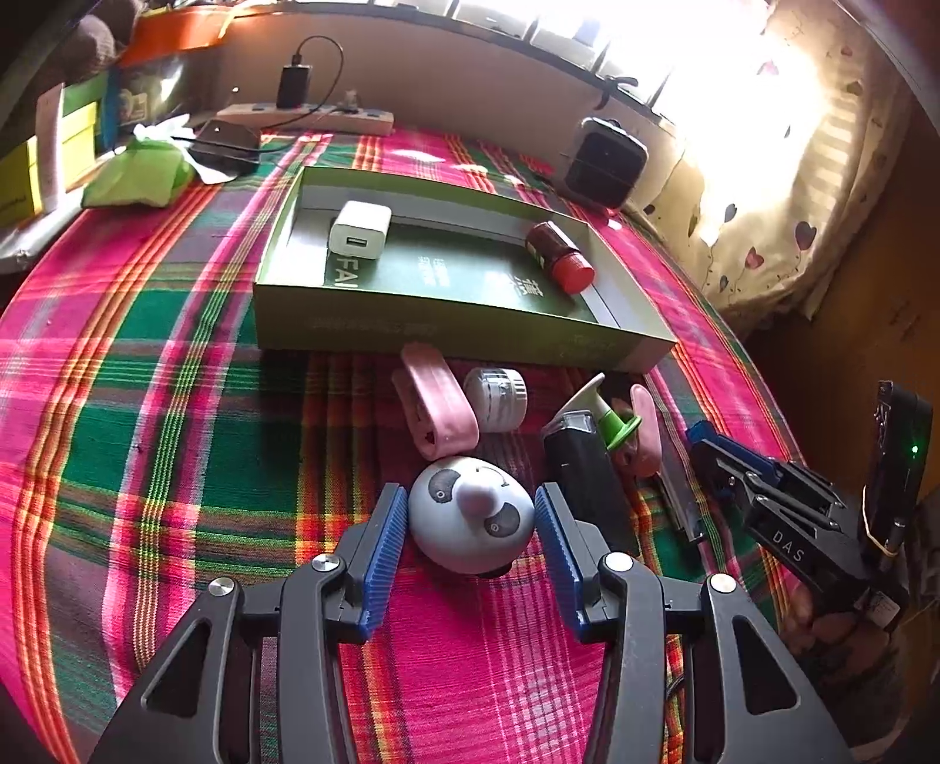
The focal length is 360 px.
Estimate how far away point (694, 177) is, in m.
0.534
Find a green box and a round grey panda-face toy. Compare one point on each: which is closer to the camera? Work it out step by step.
Green box: pixel (455, 280), depth: about 21.8 cm
Round grey panda-face toy: pixel (471, 518), depth: about 10.8 cm
Compare the depths: 10.8 < 21.8
Closer to the camera: round grey panda-face toy
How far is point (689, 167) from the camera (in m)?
0.523
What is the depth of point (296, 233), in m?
0.196
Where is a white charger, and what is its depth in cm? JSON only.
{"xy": [360, 226], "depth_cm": 18.5}
